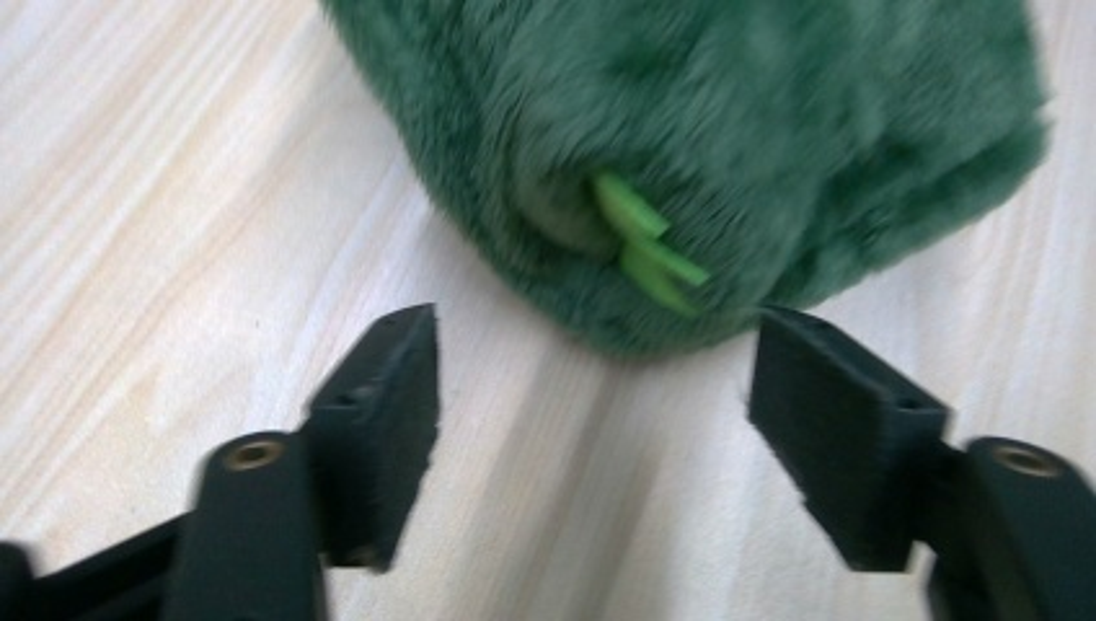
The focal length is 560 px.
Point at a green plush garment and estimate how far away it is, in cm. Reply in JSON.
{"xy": [820, 128], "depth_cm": 10.3}
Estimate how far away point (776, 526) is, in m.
0.13
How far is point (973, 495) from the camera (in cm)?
6.1
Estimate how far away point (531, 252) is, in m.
0.12
